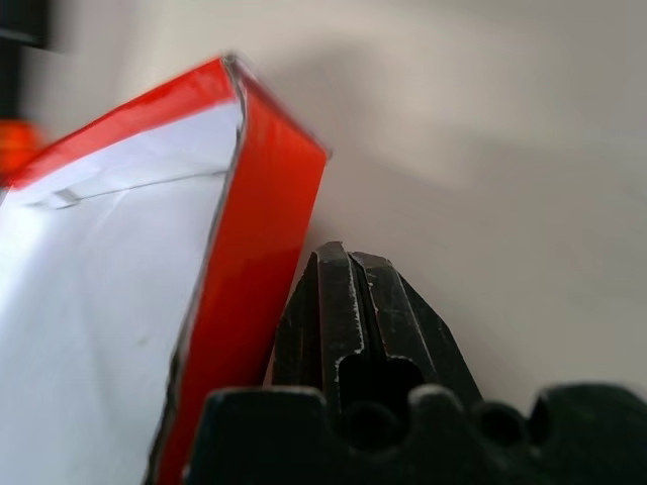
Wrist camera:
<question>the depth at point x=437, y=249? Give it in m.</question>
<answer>From the lens, point x=437, y=249 is about 0.101 m away.</answer>
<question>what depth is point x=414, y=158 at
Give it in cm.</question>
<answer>In camera coordinates, point x=414, y=158 has a depth of 10.9 cm.</answer>
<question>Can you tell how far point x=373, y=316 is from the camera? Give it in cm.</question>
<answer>The distance from the camera to point x=373, y=316 is 6.9 cm.</answer>
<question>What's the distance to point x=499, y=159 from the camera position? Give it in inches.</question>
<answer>From the lens, point x=499, y=159 is about 3.8 in away.</answer>
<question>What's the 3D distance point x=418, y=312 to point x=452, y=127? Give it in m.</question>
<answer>The estimated distance from point x=452, y=127 to point x=418, y=312 is 0.057 m.</answer>
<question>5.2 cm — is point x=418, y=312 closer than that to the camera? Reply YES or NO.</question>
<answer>NO</answer>
